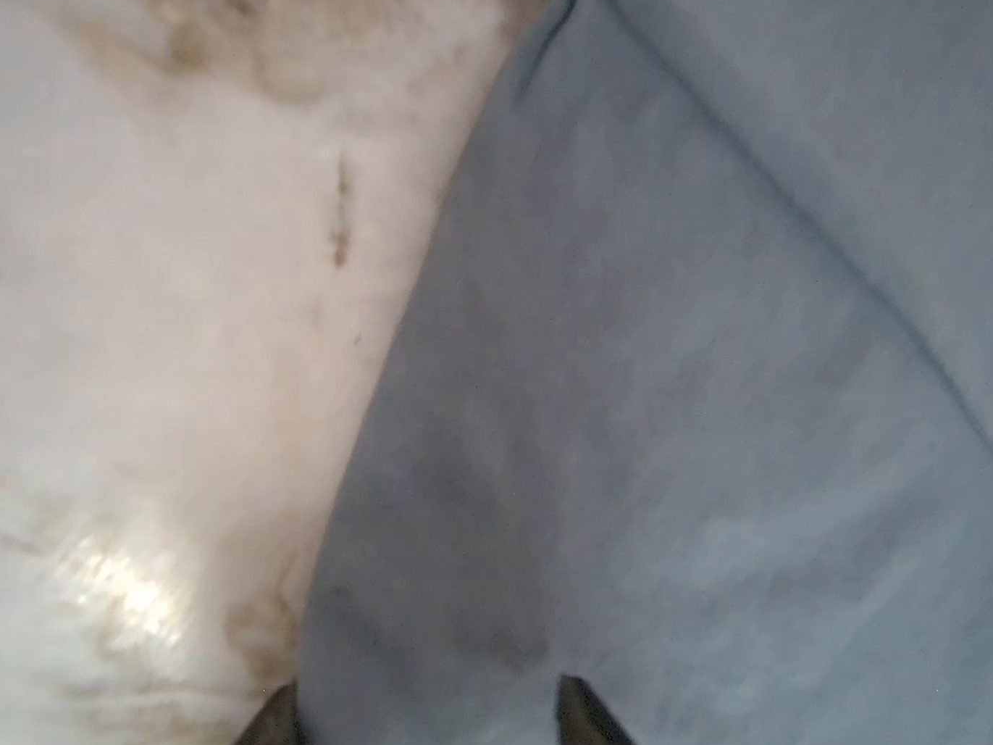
**Question:** gripper has to go left to reach the grey cloth at x=741, y=470?
**Answer:** no

**Question:** How far forward must the end effector still travel before its fingertips draw level with the grey cloth at x=741, y=470, in centimetres?
**Answer:** 3.1

**Question:** In the end effector frame, what up/down move lines me up with the grey cloth at x=741, y=470, in centimetres? Count down as positive.
**Answer:** -3.2

